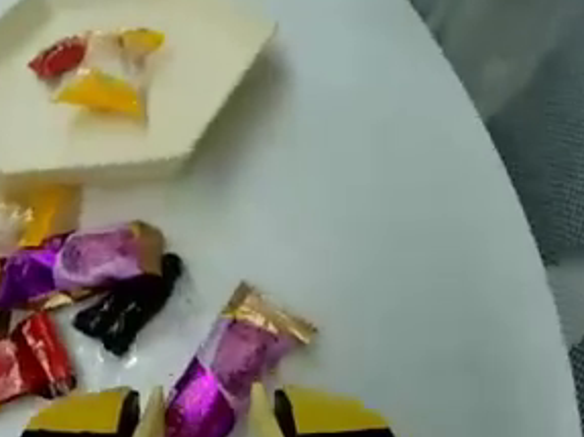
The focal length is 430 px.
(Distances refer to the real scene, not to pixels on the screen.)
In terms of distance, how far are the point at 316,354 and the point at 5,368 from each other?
0.424 ft

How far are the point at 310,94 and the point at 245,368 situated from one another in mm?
170

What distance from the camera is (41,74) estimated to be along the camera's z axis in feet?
0.748

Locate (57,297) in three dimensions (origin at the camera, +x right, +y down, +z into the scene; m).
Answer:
(-0.097, 0.035, 0.159)

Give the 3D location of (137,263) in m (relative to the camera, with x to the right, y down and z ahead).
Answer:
(-0.061, 0.018, 0.163)

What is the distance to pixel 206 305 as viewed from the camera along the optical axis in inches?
7.08

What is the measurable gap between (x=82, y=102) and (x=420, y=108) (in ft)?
0.668

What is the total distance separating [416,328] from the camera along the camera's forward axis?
186 mm

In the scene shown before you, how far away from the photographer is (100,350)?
0.531ft

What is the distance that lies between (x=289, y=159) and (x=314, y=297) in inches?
3.05

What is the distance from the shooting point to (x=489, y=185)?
0.774 ft

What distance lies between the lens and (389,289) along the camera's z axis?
0.195m

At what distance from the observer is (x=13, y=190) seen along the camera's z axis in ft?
0.567

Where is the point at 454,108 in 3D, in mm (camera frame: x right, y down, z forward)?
(111, -71, 267)

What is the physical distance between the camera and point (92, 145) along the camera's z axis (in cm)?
21.2

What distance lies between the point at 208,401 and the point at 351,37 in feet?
0.857

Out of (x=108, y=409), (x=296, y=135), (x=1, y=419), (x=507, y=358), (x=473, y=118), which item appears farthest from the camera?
(x=473, y=118)

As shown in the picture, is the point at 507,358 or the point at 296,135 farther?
the point at 296,135

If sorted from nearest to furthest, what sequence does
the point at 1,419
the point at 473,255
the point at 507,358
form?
1. the point at 1,419
2. the point at 507,358
3. the point at 473,255

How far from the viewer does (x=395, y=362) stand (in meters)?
0.176

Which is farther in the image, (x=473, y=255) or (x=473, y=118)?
(x=473, y=118)
